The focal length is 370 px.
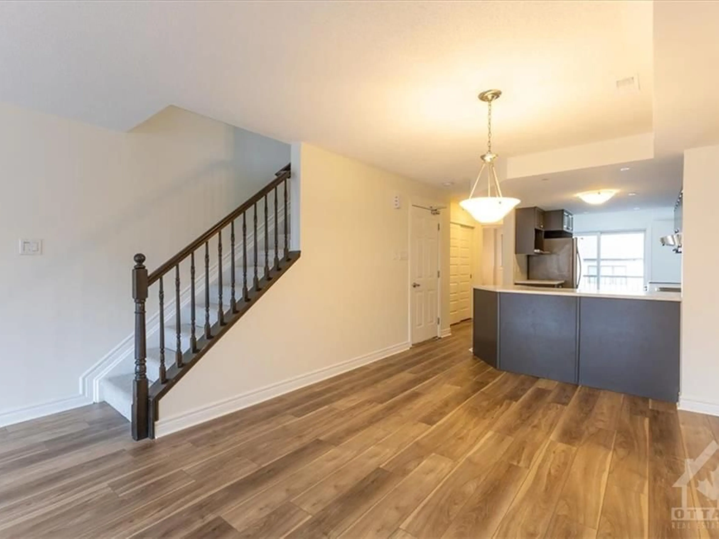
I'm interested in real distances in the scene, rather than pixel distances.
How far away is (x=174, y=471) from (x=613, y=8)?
10.6ft

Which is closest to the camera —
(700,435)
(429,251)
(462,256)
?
(700,435)

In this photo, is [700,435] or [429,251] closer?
[700,435]

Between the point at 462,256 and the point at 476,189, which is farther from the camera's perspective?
the point at 462,256

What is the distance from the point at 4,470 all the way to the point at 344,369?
2.71 metres

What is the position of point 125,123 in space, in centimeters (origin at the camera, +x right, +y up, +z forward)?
(-195, 122, 308)

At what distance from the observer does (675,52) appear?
164cm

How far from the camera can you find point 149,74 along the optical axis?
2.23m

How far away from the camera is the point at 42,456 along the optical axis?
2.29 metres

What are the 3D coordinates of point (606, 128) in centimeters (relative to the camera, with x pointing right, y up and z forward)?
(210, 120, 312)

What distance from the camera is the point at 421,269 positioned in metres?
5.36

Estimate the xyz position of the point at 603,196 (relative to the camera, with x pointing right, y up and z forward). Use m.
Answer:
(3.11, 0.92, 4.66)

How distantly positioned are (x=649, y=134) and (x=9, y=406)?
5622 mm

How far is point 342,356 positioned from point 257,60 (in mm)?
2959

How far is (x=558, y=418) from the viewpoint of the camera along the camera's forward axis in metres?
2.82

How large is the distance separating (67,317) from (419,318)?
4.02m

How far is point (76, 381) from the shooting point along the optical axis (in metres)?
3.07

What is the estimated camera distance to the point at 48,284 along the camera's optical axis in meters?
2.93

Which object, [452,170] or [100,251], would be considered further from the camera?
[452,170]

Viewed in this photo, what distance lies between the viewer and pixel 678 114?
7.65ft

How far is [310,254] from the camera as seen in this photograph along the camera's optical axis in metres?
3.70

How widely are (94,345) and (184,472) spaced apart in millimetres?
1749

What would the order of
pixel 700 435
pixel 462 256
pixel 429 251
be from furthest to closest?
1. pixel 462 256
2. pixel 429 251
3. pixel 700 435
